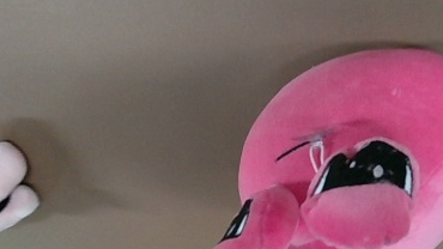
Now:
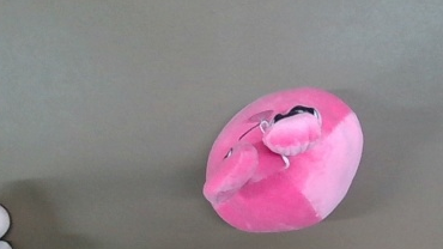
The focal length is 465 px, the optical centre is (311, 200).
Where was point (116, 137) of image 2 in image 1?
[132, 78]
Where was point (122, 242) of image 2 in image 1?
[153, 207]
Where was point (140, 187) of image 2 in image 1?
[168, 147]
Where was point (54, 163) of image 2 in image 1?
[63, 103]
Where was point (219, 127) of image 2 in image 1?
[271, 80]
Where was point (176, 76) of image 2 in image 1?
out of view
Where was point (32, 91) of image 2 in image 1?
[19, 2]
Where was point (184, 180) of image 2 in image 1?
[224, 146]
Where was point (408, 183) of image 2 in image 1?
out of view
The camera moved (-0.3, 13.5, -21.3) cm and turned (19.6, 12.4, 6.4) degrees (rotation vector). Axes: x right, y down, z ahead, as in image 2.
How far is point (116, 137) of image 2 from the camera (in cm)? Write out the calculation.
In image 1: (132, 78)
Lens distortion: small
With the camera's turn undone = (132, 78) rotated by (-19.6, -12.4, -6.4) degrees = (5, 264)
Shift in y = 264 - 137 = 127 px
Pixels from centre = 264 - 200 = 64 px
Depth = (focal length * move down - pixels from centre * move ahead) / shift = (465 * 13.5 - 64 * (-21.3)) / 127 = (6277.5 - (-1363.2)) / 127 = 7640.7 / 127 = 60.2 cm
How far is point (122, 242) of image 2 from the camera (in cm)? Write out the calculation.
In image 1: (153, 207)
Lens distortion: small
With the camera's turn undone = (153, 207) rotated by (-19.6, -12.4, -6.4) degrees = (23, 413)
Shift in y = 413 - 242 = 171 px
Pixels from centre = 413 - 200 = 213 px
Depth = (focal length * move down - pixels from centre * move ahead) / shift = (465 * 13.5 - 213 * (-21.3)) / 171 = (6277.5 - (-4536.9)) / 171 = 10814.4 / 171 = 63.2 cm
